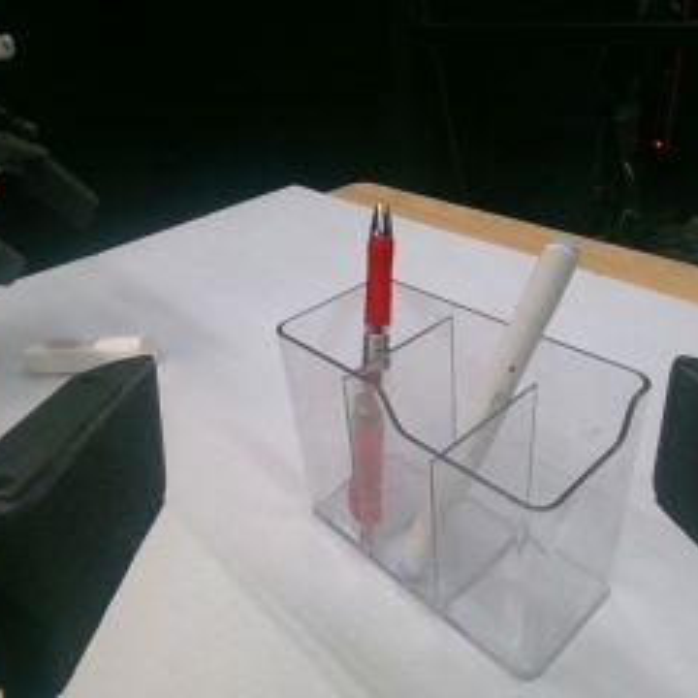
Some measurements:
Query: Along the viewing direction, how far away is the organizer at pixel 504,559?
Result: 19.7 cm
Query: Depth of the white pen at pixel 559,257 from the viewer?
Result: 21.2 cm
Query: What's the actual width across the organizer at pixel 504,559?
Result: 13.2 cm
